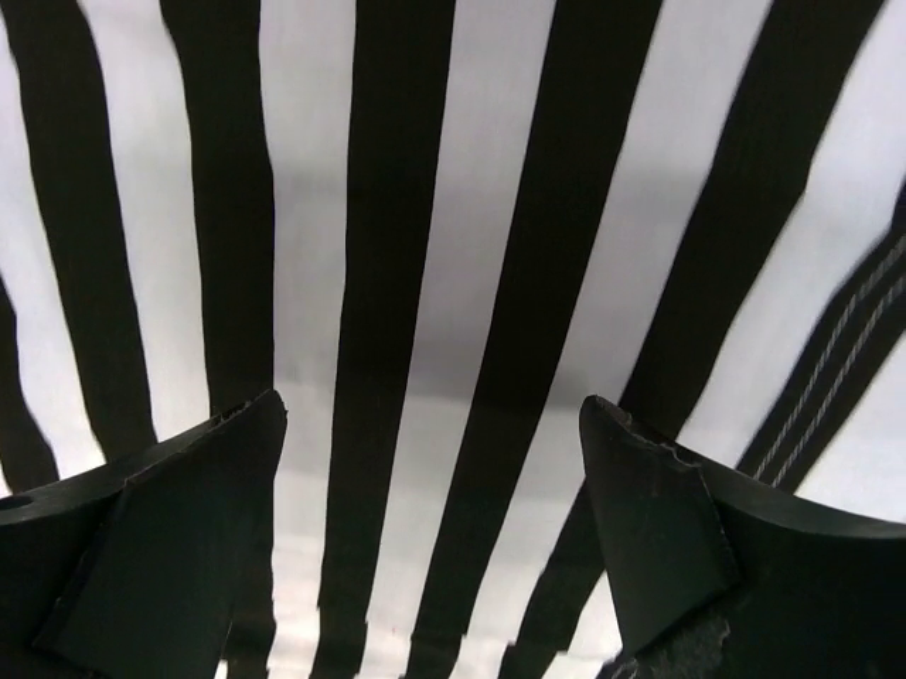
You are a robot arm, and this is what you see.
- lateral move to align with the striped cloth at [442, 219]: 0.4 cm right
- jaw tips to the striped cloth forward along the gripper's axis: 2.3 cm
